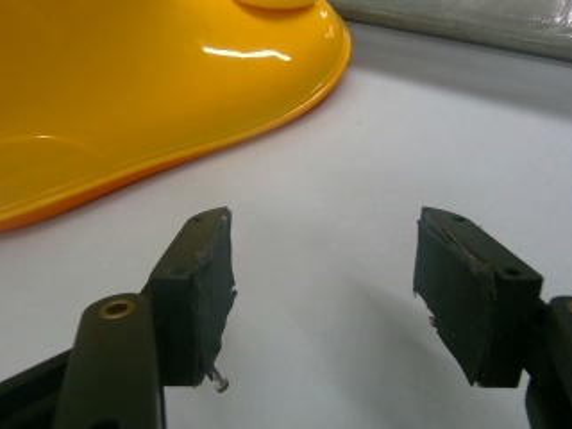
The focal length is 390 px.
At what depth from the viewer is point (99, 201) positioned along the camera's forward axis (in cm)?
17.3

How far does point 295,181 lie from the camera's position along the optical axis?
0.163m

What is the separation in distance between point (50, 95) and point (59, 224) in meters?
0.056

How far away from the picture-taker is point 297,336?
0.123m

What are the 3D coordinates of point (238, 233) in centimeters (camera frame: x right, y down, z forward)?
(-1.8, 0.7, 15.1)

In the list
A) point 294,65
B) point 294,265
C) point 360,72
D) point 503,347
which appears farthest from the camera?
point 360,72

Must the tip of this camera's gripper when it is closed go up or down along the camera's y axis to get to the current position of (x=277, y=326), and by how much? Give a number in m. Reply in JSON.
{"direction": "down", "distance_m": 0.030}

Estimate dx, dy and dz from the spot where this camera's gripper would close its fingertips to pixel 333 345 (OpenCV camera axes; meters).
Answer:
(0.004, 0.034, 0.007)

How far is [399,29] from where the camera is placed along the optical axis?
0.221m

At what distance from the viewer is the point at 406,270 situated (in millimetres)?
131

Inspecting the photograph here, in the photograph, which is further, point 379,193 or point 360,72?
point 360,72

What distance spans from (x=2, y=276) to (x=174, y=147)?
8.5cm

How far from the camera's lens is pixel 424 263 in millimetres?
93

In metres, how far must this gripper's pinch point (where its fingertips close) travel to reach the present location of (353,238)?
0.033

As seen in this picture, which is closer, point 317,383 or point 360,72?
point 317,383

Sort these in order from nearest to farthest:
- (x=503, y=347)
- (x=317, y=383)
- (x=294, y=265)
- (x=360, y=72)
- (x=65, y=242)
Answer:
(x=503, y=347)
(x=317, y=383)
(x=294, y=265)
(x=65, y=242)
(x=360, y=72)

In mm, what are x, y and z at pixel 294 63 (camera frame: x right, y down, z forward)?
(4, -71, 182)

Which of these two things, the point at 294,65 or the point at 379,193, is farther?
the point at 294,65

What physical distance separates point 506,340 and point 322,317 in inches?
2.52

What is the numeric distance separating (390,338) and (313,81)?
0.400 ft

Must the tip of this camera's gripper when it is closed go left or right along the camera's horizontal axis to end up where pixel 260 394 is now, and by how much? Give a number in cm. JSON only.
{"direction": "left", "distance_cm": 1.8}

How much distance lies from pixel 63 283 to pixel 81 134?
0.213 ft

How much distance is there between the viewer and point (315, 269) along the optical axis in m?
0.137

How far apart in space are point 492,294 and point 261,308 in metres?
0.079

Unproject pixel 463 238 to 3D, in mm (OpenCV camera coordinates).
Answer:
(37, 5, 81)

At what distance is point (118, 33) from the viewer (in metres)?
0.170

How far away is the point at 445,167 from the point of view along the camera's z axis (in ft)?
0.512
